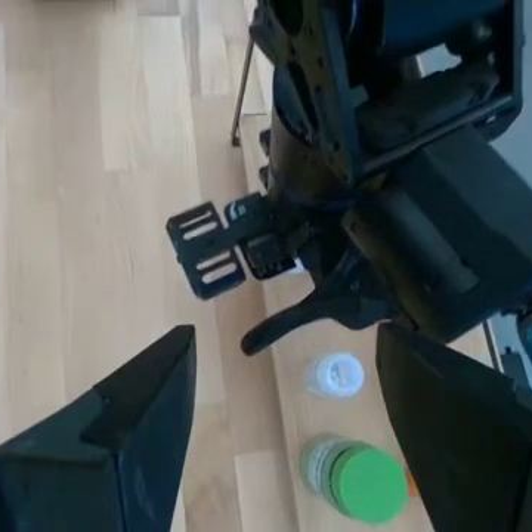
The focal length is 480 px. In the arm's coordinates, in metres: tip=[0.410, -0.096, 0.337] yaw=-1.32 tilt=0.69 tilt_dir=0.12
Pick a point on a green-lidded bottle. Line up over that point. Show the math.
Green-lidded bottle: pixel (361, 481)
Where the gripper would land: (211, 403)
Gap right in the image ≈ 0.090 m
Gap up in the image ≈ -0.053 m
Image right, in the arm's axes = (cos(yaw), sin(yaw)) = (cos(-1.32), sin(-1.32)) = (0.248, -0.969)
Image up, in the arm's axes = (-sin(yaw), cos(yaw)) = (0.969, 0.248)
Move = gap right · image right + gap up · image up = 0.090 · (0.248, -0.969) + (-0.053) · (0.969, 0.248) = (-0.029, -0.100) m
Target = tip + move = (0.410, -0.096) + (-0.029, -0.100) = (0.381, -0.196) m
Distance to move = √((-0.029)² + (-0.100)²) = 0.104 m
Lined up before the move (within 0.02 m)? 0.104 ≥ 0.02, so no
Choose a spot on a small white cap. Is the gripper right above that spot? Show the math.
Small white cap: pixel (333, 374)
Where the gripper would land: (211, 403)
Gap right in the image ≈ 0.086 m
Gap up in the image ≈ 0.017 m
Image right, in the arm's axes = (cos(yaw), sin(yaw)) = (cos(-1.32), sin(-1.32)) = (0.248, -0.969)
Image up, in the arm's axes = (-sin(yaw), cos(yaw)) = (0.969, 0.248)
Move = gap right · image right + gap up · image up = 0.086 · (0.248, -0.969) + 0.017 · (0.969, 0.248) = (0.038, -0.079) m
Target = tip + move = (0.410, -0.096) + (0.038, -0.079) = (0.448, -0.175) m
Distance to move = √(0.038² + (-0.079)²) = 0.088 m
Lined up (within 0.02 m)? 0.088 ≥ 0.02, so no
